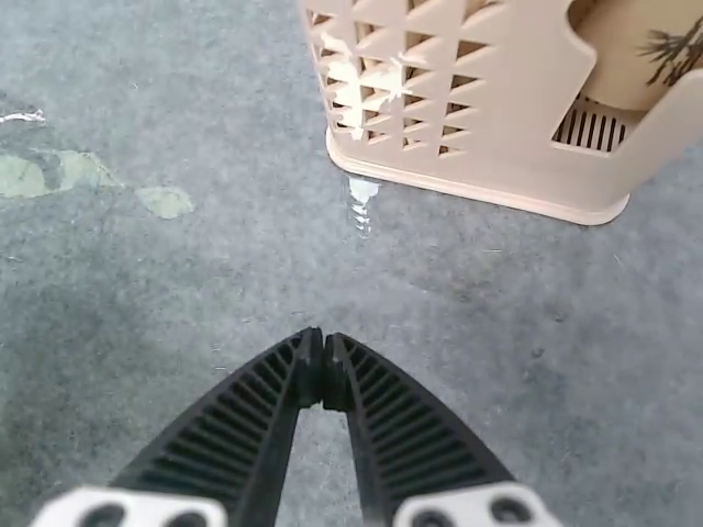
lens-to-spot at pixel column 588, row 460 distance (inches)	7.8
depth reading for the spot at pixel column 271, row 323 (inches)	8.8
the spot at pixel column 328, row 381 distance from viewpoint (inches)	4.9
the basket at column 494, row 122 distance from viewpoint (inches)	6.8
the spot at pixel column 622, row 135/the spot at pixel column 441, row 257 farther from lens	spot at pixel column 441, row 257
